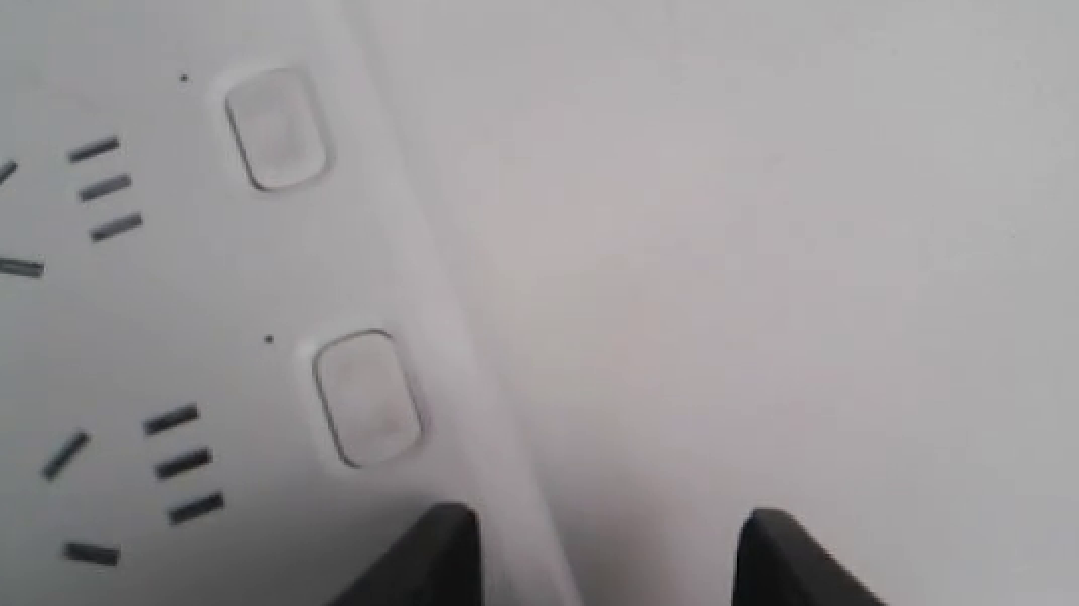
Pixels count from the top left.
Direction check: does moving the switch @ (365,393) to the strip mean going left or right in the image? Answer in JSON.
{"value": "left"}
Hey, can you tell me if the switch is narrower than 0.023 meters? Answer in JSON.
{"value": true}
